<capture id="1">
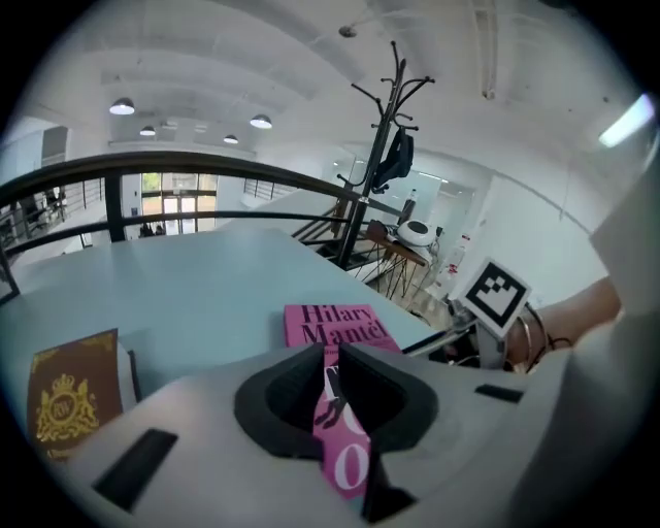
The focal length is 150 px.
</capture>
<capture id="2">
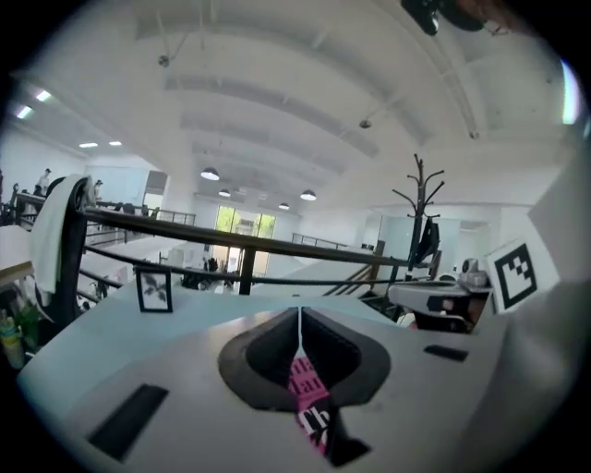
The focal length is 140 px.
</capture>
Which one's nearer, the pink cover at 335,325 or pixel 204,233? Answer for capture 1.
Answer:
Weighing the pink cover at 335,325 against pixel 204,233 for camera distance, the nearer is the pink cover at 335,325.
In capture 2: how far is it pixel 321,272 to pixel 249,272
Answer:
Measured in 3D, the distance from pixel 321,272 to pixel 249,272 is 213.6 centimeters.
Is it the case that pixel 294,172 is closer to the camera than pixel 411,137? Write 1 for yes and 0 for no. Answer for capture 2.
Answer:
0
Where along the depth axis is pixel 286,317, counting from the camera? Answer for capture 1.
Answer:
The distance from the camera to pixel 286,317 is 22.0 centimeters.
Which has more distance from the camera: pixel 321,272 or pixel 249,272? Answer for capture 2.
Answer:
Ranking pixel 249,272 and pixel 321,272 by depth, the farther comes out as pixel 321,272.
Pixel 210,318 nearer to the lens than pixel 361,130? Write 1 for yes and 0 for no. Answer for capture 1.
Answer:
1
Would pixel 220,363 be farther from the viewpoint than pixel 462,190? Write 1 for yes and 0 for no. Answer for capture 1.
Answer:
0
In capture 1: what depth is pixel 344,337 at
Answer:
Pixel 344,337 has a depth from the camera of 21.3 centimeters.
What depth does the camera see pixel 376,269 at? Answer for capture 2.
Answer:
Along the camera's viewing axis, pixel 376,269 is 317.0 centimeters out.
